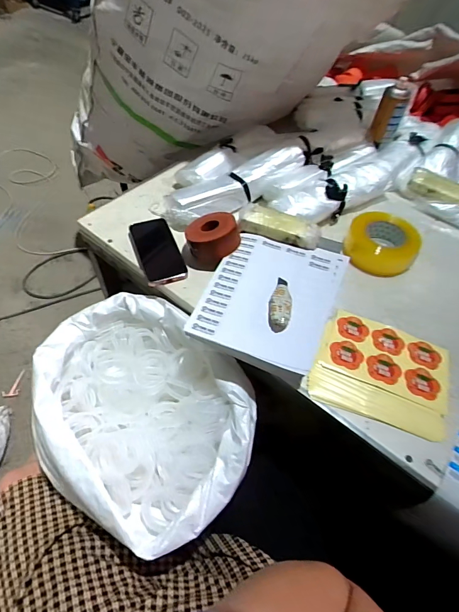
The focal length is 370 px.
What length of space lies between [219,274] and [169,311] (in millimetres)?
113

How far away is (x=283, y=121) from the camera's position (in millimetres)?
1033

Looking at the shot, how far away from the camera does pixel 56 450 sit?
1.719 ft

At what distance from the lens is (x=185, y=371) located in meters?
0.689

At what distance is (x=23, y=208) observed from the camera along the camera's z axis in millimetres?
1642

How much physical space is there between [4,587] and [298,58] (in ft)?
3.567

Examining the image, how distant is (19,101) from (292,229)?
2282 millimetres

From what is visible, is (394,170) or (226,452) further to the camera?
(394,170)

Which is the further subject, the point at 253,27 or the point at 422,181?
the point at 422,181

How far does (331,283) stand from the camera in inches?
25.93

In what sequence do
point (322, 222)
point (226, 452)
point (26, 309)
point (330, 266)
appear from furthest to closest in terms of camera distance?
point (26, 309) > point (322, 222) > point (330, 266) > point (226, 452)

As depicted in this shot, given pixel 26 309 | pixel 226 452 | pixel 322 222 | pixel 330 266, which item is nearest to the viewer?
pixel 226 452

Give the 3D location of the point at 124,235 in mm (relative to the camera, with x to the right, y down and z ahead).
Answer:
(-211, -141, 742)

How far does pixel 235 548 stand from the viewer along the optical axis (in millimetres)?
534

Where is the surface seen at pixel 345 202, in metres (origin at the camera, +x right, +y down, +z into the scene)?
(0.254, -0.228, 0.805)

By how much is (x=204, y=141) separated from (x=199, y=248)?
44.9 centimetres

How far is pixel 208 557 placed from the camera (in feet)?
1.829

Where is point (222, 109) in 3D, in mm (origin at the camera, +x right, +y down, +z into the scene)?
(-16, -484, 907)

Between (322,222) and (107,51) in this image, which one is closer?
(322,222)

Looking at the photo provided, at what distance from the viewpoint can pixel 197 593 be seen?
1.554ft

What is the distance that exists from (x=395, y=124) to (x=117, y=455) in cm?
94.1

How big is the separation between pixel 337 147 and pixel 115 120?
0.612m

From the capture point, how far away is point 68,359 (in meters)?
0.636
